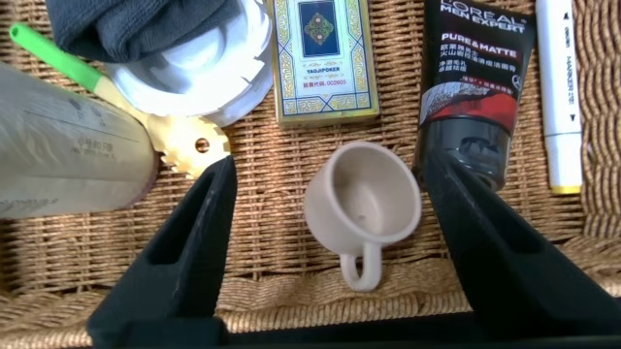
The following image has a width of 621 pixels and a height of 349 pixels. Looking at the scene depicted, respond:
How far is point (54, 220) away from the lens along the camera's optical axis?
0.682 ft

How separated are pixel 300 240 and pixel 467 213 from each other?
0.129 meters

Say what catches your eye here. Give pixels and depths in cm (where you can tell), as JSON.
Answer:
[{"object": "card deck", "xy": [322, 58], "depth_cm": 18.9}, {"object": "small cream cup", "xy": [364, 199]}]

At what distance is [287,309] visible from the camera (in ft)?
0.478

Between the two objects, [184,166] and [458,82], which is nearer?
[458,82]

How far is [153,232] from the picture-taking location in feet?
0.677

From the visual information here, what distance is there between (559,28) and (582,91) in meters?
0.042

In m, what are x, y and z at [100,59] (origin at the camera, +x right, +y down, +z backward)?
(-0.108, -0.060, -0.164)

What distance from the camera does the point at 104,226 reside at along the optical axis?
207 mm

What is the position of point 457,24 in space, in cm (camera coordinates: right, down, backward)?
(9.3, -9.0, -18.8)

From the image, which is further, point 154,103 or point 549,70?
point 549,70

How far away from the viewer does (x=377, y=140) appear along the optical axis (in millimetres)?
207

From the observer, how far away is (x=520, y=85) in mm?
174

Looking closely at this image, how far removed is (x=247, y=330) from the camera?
14.3 cm

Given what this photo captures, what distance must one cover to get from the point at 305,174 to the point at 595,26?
19.1 centimetres

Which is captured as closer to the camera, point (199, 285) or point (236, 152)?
point (199, 285)

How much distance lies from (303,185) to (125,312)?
149 millimetres

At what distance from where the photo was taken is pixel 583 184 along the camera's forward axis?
0.194 m
